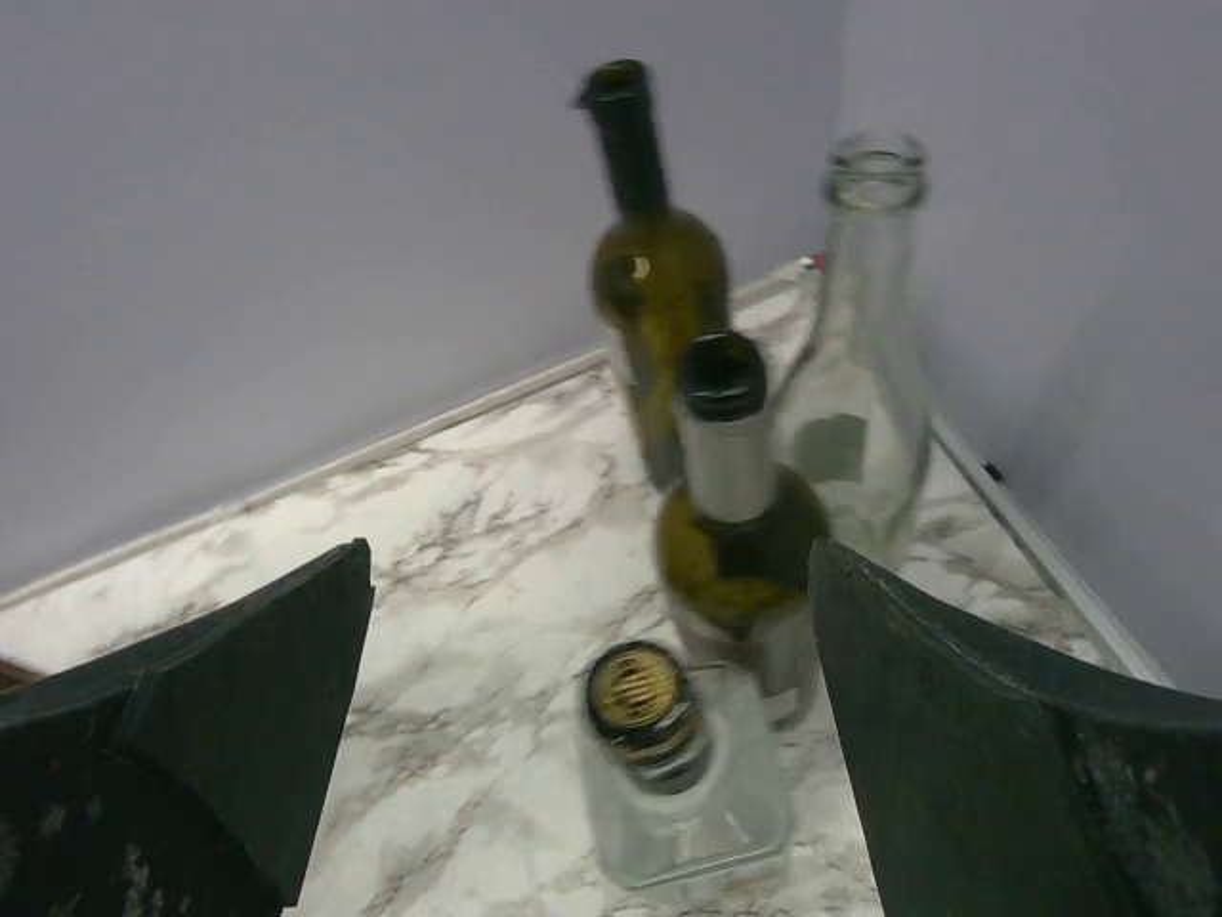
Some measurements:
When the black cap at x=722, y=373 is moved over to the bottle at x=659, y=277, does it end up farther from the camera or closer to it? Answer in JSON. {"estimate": "farther"}
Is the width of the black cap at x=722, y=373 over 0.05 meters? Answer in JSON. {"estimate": false}
